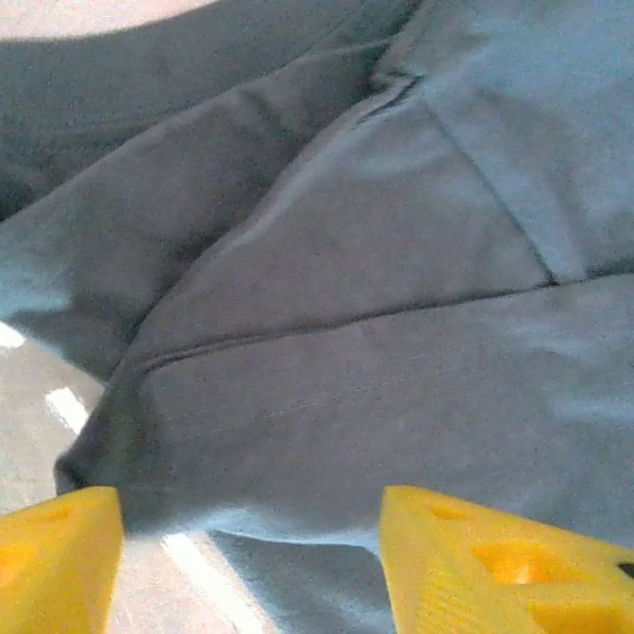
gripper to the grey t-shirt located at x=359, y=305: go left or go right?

right

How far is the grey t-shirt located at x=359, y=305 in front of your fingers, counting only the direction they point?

7.6 cm

